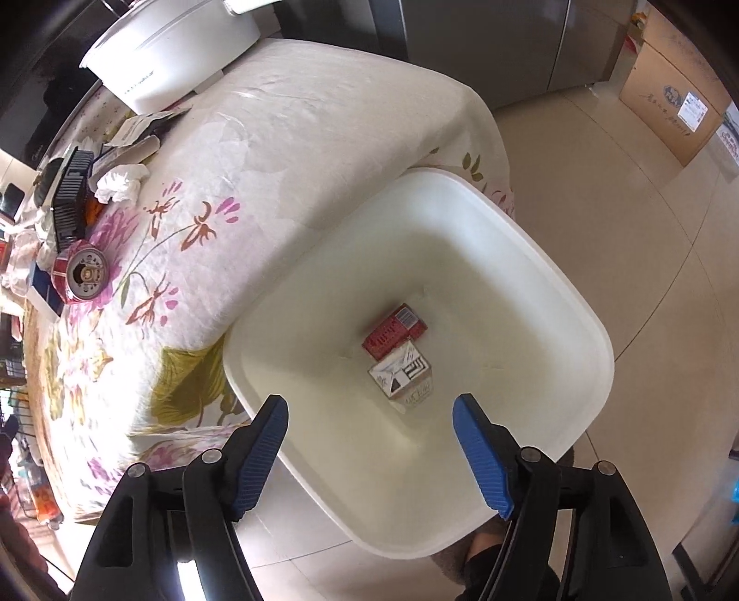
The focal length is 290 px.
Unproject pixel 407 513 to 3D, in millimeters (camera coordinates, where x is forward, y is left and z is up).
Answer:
(185, -28, -145)

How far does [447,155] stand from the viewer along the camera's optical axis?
0.543 feet

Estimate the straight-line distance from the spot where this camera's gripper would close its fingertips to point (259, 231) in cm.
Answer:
10.8

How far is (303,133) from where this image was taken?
0.502 feet

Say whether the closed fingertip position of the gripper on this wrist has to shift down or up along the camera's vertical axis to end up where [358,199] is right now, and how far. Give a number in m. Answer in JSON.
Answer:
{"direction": "up", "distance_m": 0.107}

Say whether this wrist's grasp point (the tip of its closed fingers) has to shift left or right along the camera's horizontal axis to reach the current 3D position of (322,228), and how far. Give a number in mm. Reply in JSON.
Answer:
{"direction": "left", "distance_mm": 28}

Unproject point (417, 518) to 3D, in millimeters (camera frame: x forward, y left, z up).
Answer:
(174, -34, -143)

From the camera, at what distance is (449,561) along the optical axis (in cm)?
29.6

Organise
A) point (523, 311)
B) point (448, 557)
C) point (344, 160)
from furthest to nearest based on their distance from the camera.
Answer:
point (448, 557), point (523, 311), point (344, 160)

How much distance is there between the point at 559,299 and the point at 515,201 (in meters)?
0.35

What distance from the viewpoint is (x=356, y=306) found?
31.7cm

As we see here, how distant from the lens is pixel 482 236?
0.20 m

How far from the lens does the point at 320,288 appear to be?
23.2cm

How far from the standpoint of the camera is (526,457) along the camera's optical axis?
0.07m

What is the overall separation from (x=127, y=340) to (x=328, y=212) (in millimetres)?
171

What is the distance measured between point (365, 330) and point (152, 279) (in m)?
0.27

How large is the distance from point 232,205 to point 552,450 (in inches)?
10.05

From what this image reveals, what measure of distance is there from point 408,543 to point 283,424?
0.434 ft

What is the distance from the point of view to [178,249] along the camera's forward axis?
15.5cm

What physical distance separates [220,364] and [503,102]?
0.65 m

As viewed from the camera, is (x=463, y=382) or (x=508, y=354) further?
(x=463, y=382)

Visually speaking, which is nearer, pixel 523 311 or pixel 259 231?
pixel 259 231

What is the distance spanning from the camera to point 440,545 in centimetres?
14.2

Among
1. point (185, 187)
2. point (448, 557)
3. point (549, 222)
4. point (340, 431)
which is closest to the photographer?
point (185, 187)

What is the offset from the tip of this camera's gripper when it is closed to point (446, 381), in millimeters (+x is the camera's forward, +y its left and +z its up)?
(252, -103, -41)

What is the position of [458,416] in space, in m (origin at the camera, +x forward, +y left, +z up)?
(0.104, -0.034, -0.036)
